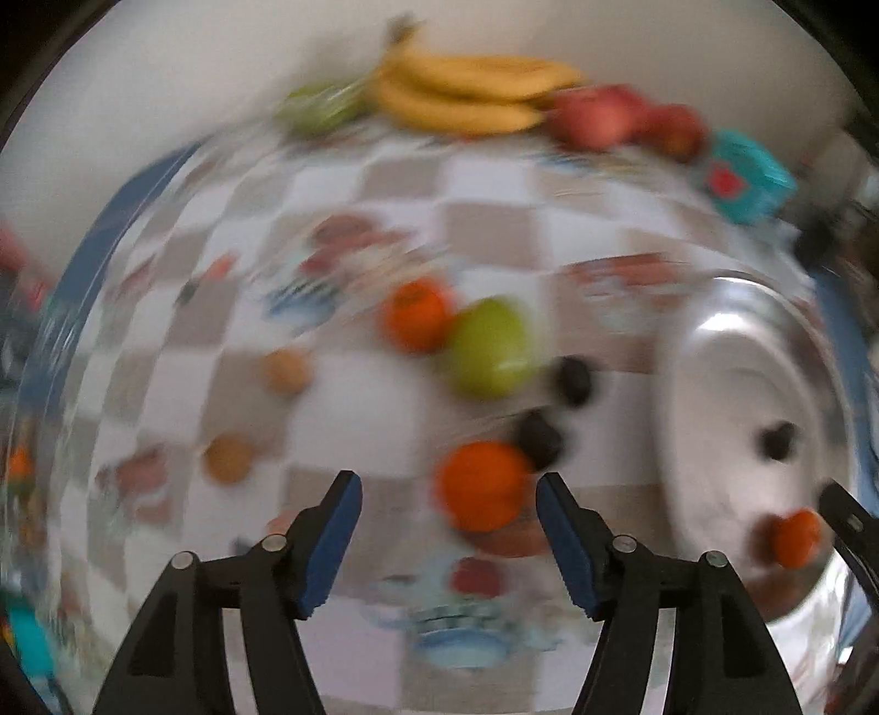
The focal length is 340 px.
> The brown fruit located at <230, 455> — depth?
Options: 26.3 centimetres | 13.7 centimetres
13.7 centimetres
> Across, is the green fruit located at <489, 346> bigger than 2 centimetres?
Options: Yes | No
Yes
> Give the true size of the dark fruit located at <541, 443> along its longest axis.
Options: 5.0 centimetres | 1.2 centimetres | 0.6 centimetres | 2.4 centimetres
2.4 centimetres
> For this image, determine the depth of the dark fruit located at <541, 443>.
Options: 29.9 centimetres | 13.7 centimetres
13.7 centimetres
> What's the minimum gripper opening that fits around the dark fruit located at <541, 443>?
1.7 centimetres
